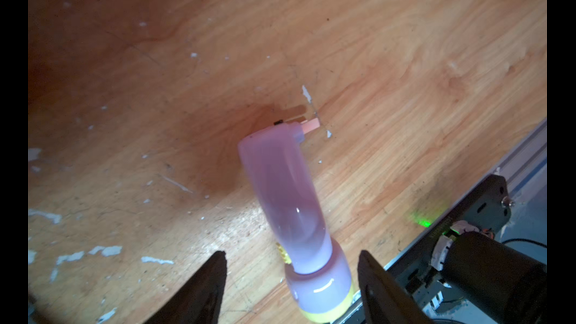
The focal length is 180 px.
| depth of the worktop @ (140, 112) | 11 centimeters |
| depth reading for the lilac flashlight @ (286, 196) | 10 centimeters |
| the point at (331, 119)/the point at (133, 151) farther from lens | the point at (331, 119) |
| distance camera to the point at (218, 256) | 9 centimeters |
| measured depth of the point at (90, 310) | 12 centimeters |
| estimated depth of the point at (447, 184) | 20 centimeters |
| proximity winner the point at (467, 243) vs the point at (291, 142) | the point at (291, 142) |
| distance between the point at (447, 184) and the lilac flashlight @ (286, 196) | 20 centimeters |
